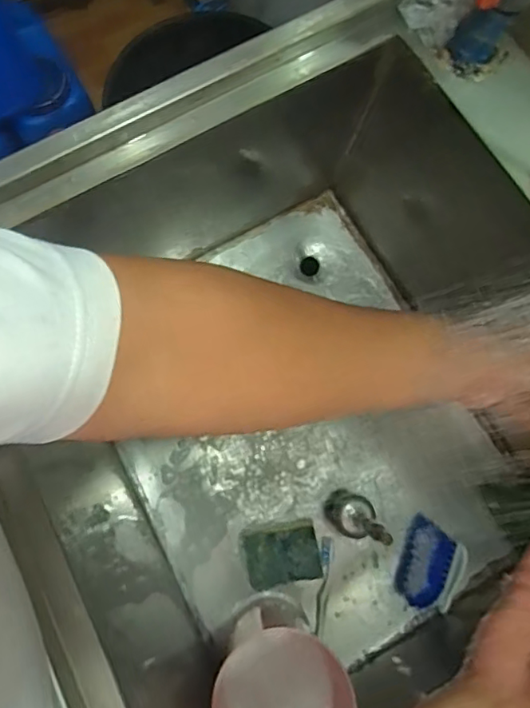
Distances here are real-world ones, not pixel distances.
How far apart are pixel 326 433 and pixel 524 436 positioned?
0.883 feet

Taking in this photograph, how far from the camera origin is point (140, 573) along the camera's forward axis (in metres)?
0.801

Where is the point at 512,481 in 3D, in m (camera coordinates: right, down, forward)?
(0.336, 0.166, 0.821)

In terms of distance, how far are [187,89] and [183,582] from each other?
65.4 centimetres

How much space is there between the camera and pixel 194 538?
2.668 ft

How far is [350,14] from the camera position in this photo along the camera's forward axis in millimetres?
495

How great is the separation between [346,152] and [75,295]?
2.198ft

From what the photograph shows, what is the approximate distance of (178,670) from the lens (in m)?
0.781

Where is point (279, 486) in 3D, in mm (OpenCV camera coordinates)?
(17, 186, 840)

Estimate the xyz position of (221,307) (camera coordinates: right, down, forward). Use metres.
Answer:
(-0.023, -0.025, 0.269)

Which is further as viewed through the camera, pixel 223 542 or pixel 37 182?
pixel 223 542

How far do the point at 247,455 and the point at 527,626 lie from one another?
1.627 feet

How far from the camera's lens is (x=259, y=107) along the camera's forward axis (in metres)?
0.511

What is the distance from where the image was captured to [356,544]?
83.1cm

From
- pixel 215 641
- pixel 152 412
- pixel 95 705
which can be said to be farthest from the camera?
pixel 215 641

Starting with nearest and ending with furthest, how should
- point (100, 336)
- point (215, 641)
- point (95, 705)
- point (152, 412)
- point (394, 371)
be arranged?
1. point (100, 336)
2. point (152, 412)
3. point (394, 371)
4. point (95, 705)
5. point (215, 641)

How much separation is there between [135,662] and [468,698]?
0.552m

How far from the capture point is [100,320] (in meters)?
0.232

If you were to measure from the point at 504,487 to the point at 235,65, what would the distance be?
671 millimetres

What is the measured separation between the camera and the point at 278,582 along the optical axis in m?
0.798

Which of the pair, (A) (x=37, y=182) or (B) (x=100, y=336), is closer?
(B) (x=100, y=336)

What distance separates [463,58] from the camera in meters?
0.511
